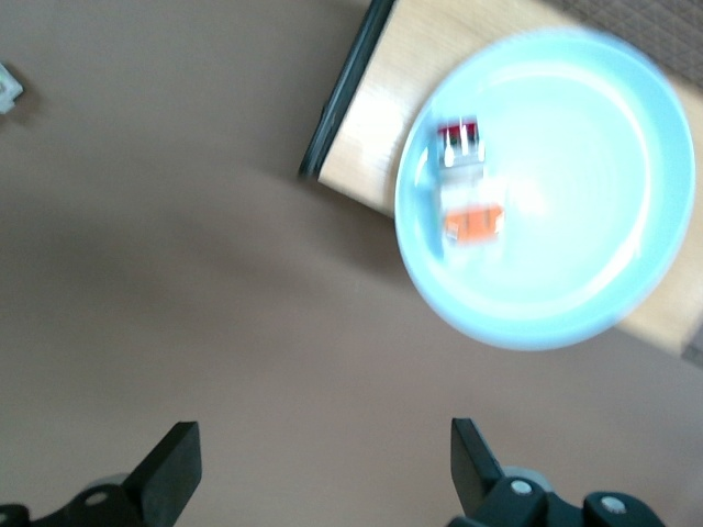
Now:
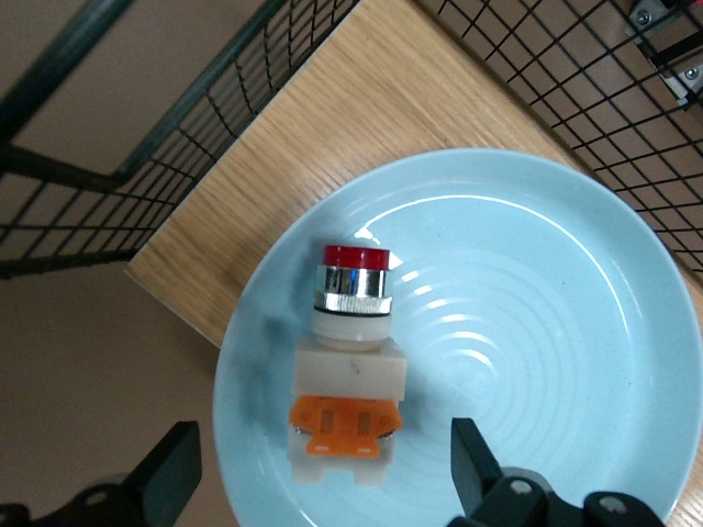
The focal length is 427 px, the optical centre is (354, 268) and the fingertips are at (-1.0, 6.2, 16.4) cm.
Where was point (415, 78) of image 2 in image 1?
[464, 4]
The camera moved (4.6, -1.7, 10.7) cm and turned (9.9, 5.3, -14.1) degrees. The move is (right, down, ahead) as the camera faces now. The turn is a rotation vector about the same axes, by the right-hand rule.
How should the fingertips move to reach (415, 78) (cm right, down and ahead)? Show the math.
Same point in image 1: (464, 4)
Lens distortion: small
Without the rotation = (464, 4) rotated by (-9.9, -5.3, 14.1) degrees = (462, 127)
Shift in y = 127 − 78 = 49 px
Pixels from centre = 127 − 268 = -141 px
Depth = (focal length × move down − pixels from centre × move ahead) / shift = (427 × (-1.7) − (-141) × 10.7) / 49 = (-725.9 − (-1508.7)) / 49 = 782.8 / 49 = 16.0 cm
Right of the camera = (x − centre x) × depth / focal length = (415 − 354) × 16.0 / 427 = 2.3 cm
Down from the camera = (y − centre y) × depth / focal length = (78 − 268) × 16.0 / 427 = -7.1 cm
From the fingertips = (right, down, depth) − fingertips = (2.3, -7.1, 16.0) − (-1.0, 6.2, 16.4) = (3.3, -13.3, -0.4) cm
Would closing now pinch that exact spot? no
